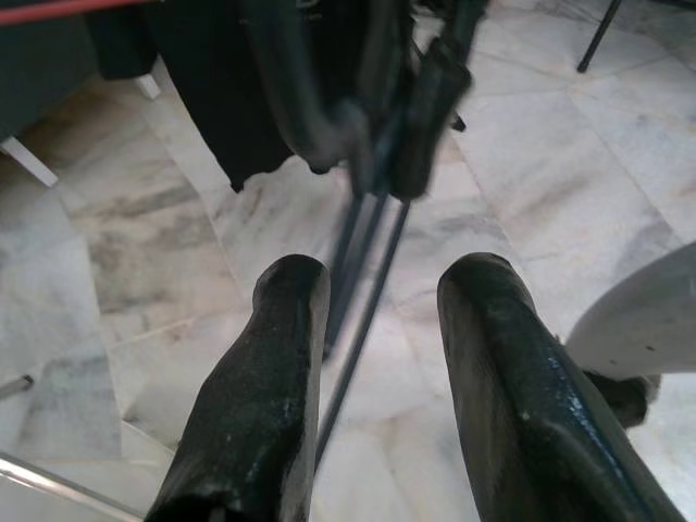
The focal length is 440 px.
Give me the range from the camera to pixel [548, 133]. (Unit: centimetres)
about 107.7 cm
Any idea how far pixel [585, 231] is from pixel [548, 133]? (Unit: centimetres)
about 28.6 cm
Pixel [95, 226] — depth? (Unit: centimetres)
about 111.3 cm
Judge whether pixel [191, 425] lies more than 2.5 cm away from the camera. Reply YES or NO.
YES
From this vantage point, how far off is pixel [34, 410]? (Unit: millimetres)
about 895 mm
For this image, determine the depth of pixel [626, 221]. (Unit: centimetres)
about 94.2 cm
